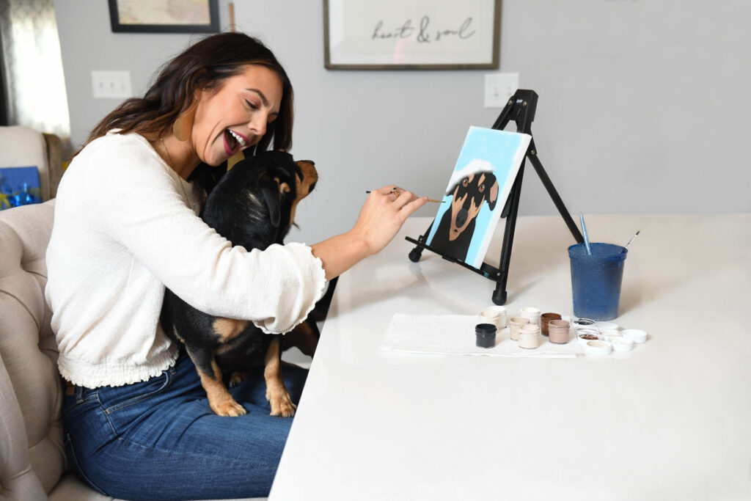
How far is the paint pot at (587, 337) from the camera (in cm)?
98.5
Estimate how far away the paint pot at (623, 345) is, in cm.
93.8
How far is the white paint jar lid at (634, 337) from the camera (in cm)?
97.3
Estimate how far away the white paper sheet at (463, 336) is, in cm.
99.0
